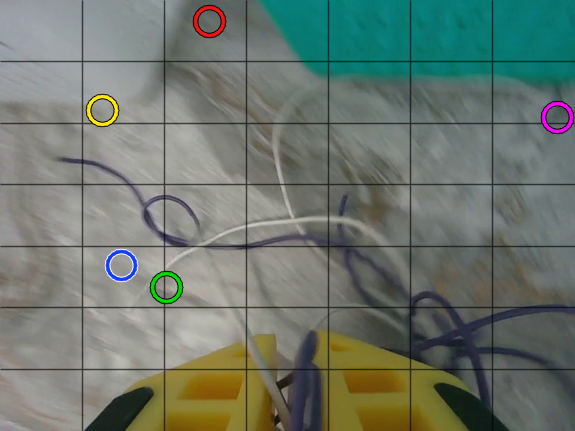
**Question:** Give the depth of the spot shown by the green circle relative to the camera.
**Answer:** 14.5 centimetres

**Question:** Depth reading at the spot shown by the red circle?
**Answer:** 19.4 centimetres

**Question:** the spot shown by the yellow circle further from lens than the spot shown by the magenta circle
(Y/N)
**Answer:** Y

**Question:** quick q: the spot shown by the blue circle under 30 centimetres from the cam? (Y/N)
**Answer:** Y

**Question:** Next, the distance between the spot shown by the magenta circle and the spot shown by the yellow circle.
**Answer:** 21.3 centimetres

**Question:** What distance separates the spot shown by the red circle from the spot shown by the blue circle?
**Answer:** 14.0 centimetres

